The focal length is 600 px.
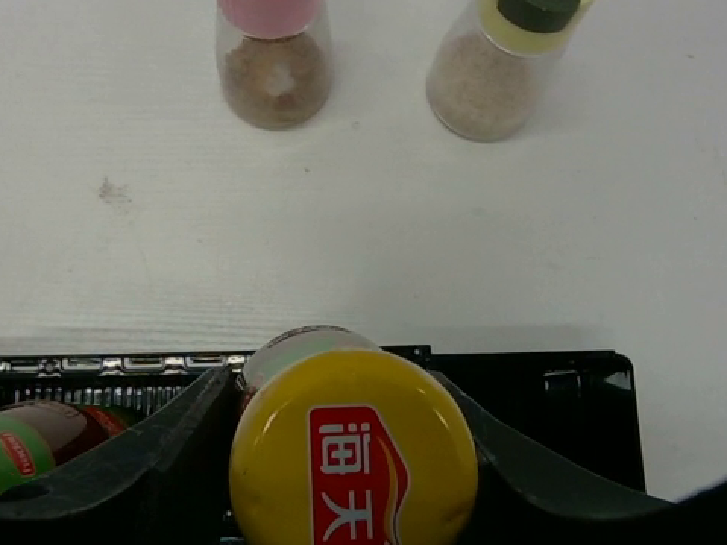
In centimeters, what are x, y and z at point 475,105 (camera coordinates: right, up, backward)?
(5.9, 8.8, -32.4)

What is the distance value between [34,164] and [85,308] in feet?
0.287

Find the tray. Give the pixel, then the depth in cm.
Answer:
(105,372), 25.3 cm

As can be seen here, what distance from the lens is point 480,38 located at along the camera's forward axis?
28.6 centimetres

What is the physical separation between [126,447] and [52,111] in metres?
0.299

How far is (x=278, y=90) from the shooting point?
1.028 feet

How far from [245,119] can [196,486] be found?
0.889 ft

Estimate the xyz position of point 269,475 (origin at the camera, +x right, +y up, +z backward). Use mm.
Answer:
(-12, -26, -75)

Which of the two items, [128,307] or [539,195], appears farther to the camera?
[539,195]

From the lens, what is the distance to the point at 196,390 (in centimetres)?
12.3

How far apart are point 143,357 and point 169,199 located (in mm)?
102

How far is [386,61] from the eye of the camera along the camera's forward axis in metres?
0.359

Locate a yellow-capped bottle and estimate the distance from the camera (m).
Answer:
[352,492], 0.075 m

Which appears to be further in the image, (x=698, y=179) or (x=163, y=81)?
(x=698, y=179)

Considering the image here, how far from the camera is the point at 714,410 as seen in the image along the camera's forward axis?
332mm

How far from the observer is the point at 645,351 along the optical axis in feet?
1.099

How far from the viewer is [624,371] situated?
0.913 feet

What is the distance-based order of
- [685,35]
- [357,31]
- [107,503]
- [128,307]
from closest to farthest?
1. [107,503]
2. [128,307]
3. [357,31]
4. [685,35]

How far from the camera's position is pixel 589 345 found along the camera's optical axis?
0.332 meters
